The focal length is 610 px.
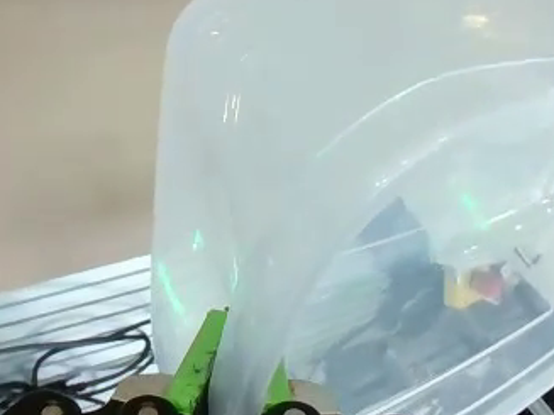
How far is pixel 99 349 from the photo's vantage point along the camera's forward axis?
0.71m

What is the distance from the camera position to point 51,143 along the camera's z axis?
1.128 ft

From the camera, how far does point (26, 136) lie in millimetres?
333

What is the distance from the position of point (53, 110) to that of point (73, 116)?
13 millimetres

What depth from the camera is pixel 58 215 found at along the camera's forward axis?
37.9 cm

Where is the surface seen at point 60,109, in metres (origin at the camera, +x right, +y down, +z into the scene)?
(-0.123, -0.057, 0.333)

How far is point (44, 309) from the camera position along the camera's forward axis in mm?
625

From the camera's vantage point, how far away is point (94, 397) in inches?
29.36

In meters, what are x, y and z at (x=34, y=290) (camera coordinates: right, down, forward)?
(-0.250, 0.088, 0.601)

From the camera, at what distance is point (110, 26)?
12.43 inches

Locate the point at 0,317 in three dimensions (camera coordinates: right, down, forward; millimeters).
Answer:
(-291, 119, 599)

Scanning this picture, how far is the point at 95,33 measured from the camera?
314 millimetres

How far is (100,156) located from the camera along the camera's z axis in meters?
0.37
